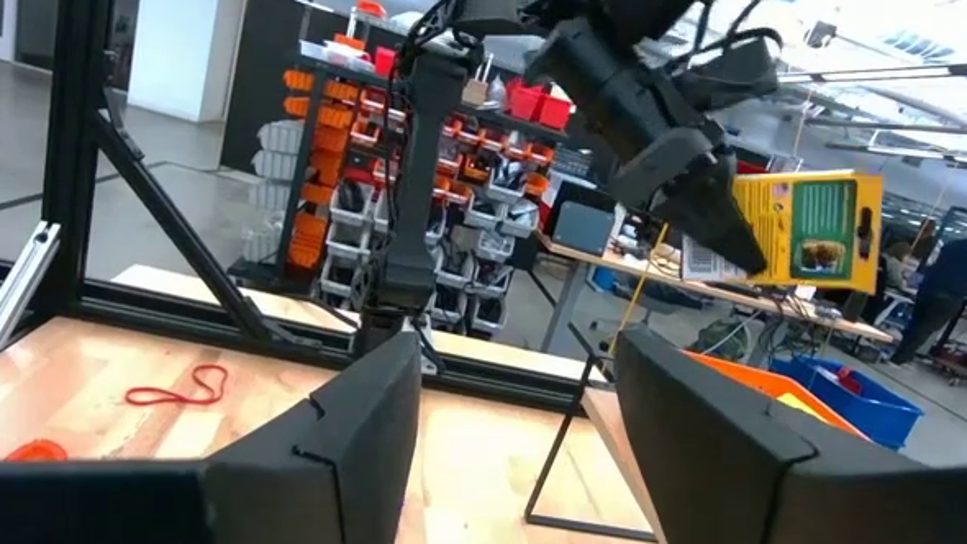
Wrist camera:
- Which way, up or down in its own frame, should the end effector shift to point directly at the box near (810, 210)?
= down
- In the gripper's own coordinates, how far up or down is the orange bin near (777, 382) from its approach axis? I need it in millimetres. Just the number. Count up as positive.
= -199
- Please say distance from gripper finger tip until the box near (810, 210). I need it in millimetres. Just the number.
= 304
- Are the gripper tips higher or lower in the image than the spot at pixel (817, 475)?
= higher
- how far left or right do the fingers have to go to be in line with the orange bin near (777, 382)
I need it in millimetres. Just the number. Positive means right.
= 257
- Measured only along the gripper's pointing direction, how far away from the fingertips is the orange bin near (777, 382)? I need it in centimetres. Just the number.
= 29.2
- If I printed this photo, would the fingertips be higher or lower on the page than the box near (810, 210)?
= lower
